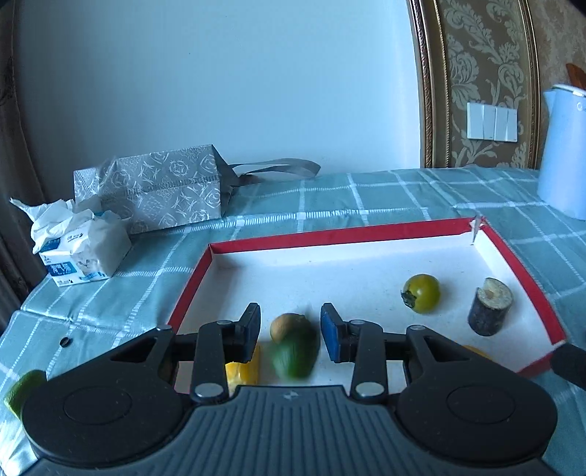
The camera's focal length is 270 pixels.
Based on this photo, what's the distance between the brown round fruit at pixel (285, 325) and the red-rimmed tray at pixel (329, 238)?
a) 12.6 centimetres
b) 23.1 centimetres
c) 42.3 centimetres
a
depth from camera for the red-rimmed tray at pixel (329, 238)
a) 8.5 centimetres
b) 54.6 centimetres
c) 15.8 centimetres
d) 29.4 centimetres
d
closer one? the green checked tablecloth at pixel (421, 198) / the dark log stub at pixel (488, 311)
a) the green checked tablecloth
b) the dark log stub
b
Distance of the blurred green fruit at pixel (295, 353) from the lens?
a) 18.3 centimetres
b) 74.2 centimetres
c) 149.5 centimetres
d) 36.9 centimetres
a
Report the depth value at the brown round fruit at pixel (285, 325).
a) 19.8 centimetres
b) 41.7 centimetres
a
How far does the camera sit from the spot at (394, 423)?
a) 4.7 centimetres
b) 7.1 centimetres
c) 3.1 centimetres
a
